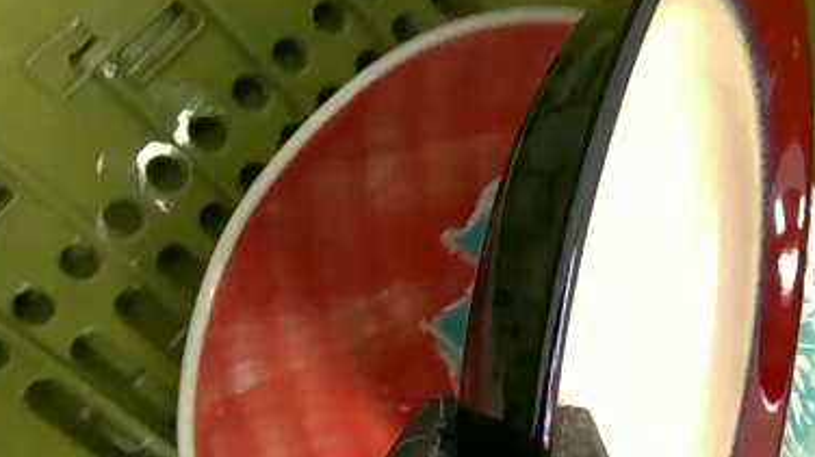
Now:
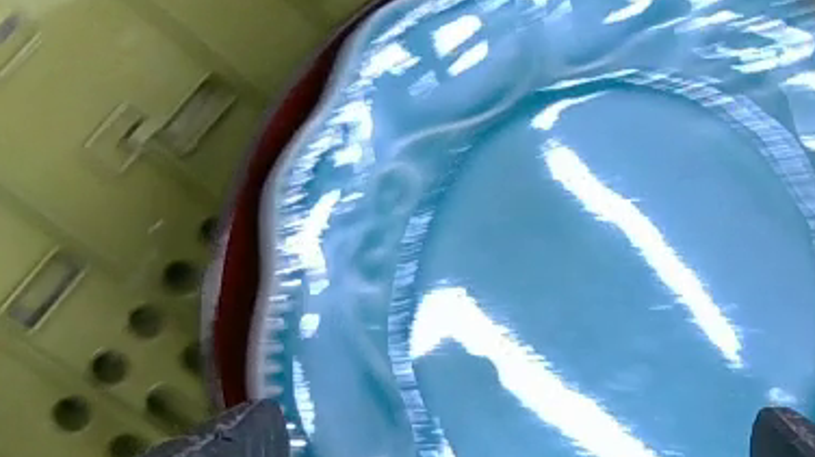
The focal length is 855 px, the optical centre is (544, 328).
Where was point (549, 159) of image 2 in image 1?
hidden
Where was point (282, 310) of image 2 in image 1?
moved
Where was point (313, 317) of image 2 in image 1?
moved
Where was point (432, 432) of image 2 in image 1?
moved
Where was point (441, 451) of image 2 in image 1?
moved
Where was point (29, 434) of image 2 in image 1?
out of view
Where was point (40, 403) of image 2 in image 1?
out of view
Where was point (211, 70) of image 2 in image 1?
out of view
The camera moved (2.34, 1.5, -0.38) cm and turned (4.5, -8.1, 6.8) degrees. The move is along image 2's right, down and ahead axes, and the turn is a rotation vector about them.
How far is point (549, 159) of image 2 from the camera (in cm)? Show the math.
Same point in image 1: hidden, so can't triangulate
Depth ≈ 21.6 cm
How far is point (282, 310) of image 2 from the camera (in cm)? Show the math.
Same point in image 1: it moved, so can't triangulate
Depth ≈ 18.3 cm
